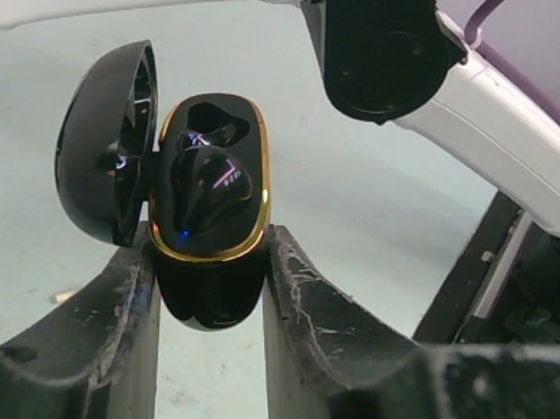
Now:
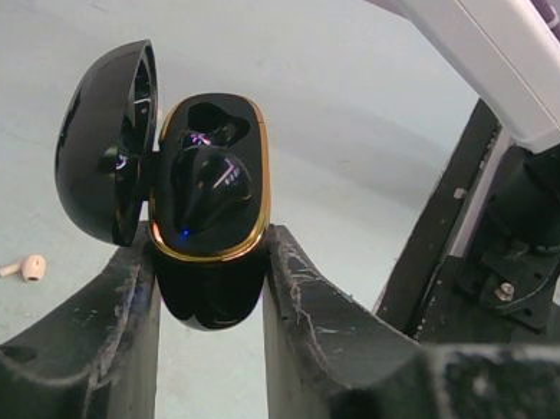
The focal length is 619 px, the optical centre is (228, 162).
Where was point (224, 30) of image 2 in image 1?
[271, 84]
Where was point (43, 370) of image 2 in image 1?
on the gripper
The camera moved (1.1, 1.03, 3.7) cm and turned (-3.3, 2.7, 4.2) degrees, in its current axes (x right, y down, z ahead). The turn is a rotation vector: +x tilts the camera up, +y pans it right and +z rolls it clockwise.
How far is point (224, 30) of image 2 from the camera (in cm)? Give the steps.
In image 1: (271, 84)
Lens distortion: small
With the camera's turn undone = (271, 84) rotated by (3.3, -2.7, -4.2) degrees = (235, 46)
Disparity in y = 46 - 30 = 16 px
Pixels from centre = 46 - 162 = -116 px
Depth = (focal length · move down - pixels from centre · move ahead) / disparity = (619 · 1.03 - (-116) · 3.7) / 16 = (637.57 - (-429.2)) / 16 = 1066.77 / 16 = 66.7 cm
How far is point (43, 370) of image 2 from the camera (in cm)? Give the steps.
In image 1: it moves with the camera, so can't triangulate
Depth ≈ 6.7 cm
